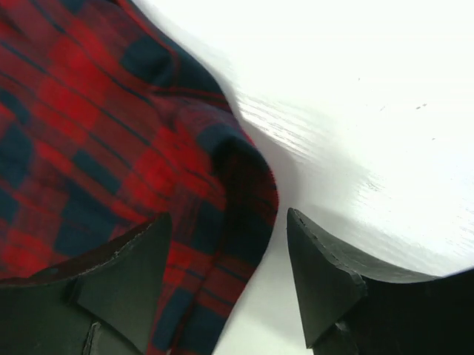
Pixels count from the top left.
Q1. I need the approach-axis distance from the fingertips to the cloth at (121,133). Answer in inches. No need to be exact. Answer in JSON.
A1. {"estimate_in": 3}

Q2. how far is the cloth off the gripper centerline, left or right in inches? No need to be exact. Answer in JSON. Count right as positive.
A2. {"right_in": -3}

